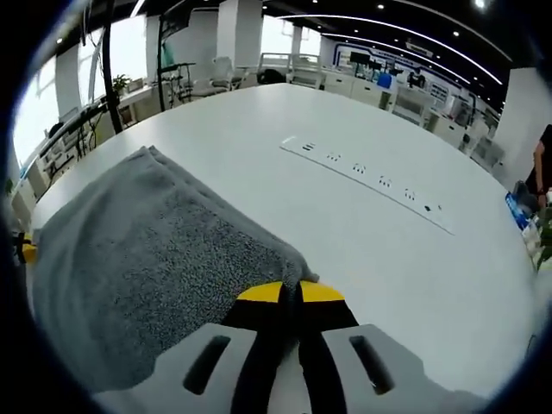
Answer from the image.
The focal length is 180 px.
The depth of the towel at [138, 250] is 4.5 inches.
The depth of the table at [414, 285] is 4.9 inches.
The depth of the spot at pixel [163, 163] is 7.9 inches.
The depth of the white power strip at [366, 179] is 9.1 inches.
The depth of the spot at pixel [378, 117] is 19.7 inches.
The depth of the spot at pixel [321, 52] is 180.5 inches.
